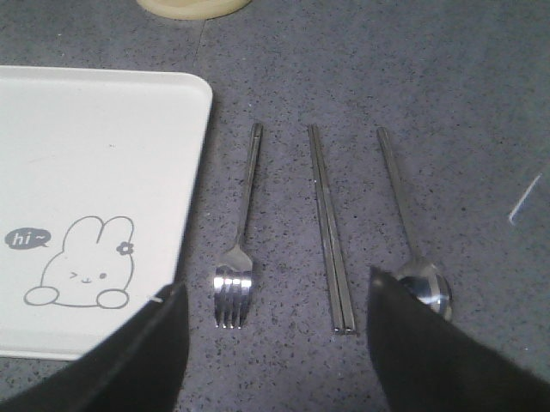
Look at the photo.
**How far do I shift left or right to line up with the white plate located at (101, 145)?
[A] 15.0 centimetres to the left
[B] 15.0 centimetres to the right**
A

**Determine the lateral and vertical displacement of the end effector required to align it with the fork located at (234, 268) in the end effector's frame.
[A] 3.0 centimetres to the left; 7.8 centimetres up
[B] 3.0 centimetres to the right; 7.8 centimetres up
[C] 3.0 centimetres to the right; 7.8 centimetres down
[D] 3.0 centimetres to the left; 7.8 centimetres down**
D

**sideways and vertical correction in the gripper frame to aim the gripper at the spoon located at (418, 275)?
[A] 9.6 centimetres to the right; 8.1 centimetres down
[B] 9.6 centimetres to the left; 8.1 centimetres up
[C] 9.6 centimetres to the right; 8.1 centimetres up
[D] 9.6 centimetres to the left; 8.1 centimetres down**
A

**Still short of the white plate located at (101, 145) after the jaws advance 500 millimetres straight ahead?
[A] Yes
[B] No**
B

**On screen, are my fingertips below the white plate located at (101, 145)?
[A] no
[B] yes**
B

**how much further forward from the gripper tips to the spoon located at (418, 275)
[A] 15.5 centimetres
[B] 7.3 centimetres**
A

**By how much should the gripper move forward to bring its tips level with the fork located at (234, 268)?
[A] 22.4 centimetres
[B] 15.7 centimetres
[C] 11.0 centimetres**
B

